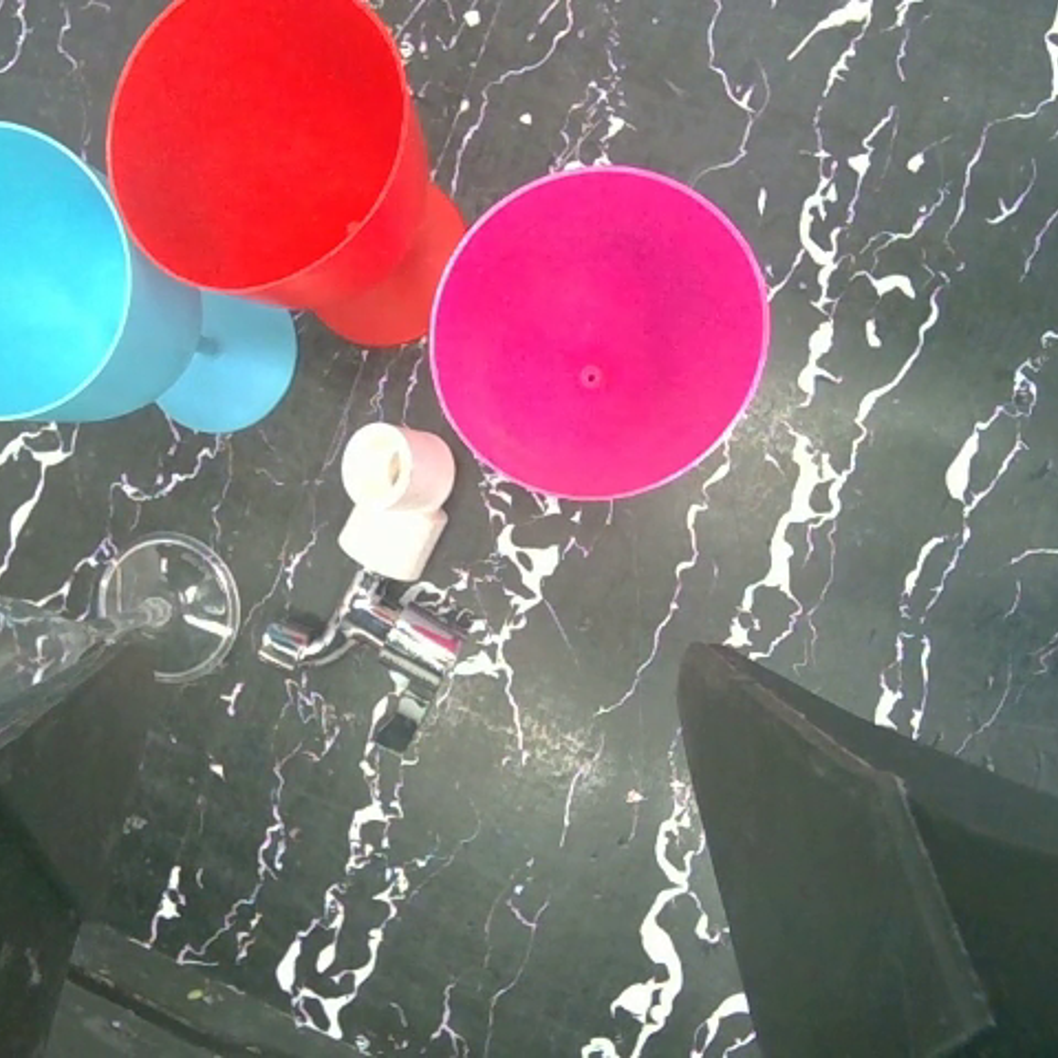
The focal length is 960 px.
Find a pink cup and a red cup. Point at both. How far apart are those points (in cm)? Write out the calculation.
Pink cup: pixel (600, 296), depth ≈ 30.4 cm
Red cup: pixel (283, 208), depth ≈ 32.3 cm
Offset across the image ≈ 10.9 cm
Depth offset = 32.3 - 30.4 = 1.9 cm
Total distance = sqrt(offset across the image^2 + depth offset^2) = sqrt(10.9^2 + 1.9^2) = 11.1 cm
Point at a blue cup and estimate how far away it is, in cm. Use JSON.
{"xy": [36, 325], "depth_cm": 32.6}
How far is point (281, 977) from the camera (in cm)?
44.3
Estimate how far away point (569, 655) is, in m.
0.41
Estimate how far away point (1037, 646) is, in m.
0.38
